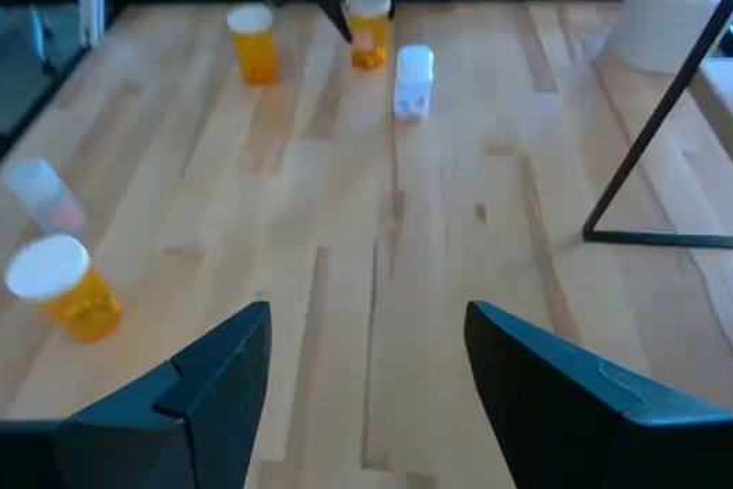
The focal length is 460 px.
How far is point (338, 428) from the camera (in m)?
0.269
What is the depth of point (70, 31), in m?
0.588
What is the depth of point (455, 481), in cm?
24.9
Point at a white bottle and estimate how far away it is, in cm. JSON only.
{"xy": [415, 57], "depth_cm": 39.7}
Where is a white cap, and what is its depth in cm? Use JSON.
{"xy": [49, 264], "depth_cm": 27.1}
